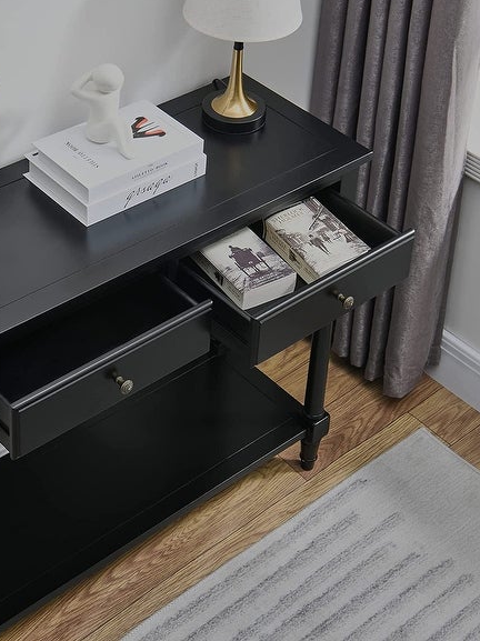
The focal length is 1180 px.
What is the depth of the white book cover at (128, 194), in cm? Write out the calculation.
Edge pixels: (24, 173), (205, 173)
Real size: about 30.8 cm
Apparent size = 205 - 24 = 181 px
Depth = focal length * real size / apparent size = 1180 * 30.8 / 181 = 200.8 cm
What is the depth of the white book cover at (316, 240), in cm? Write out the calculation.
Edge pixels: (283, 210), (340, 268)
Real size: about 14.5 cm
Apparent size = sqrt((340 - 283)^2 + (268 - 210)^2) = 81 px
Depth = focal length * real size / apparent size = 1180 * 14.5 / 81 = 211.2 cm
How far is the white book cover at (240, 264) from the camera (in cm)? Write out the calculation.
Edge pixels: (218, 241), (277, 299)
Real size: about 14.3 cm
Apparent size = sqrt((277 - 218)^2 + (299 - 241)^2) = 83 px
Depth = focal length * real size / apparent size = 1180 * 14.3 / 83 = 203.3 cm
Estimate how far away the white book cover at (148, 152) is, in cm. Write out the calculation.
Edge pixels: (52, 177), (182, 124)
Real size: about 24.0 cm
Apparent size = sqrt((182 - 52)^2 + (177 - 124)^2) = 140 px
Depth = focal length * real size / apparent size = 1180 * 24.0 / 140 = 202.3 cm
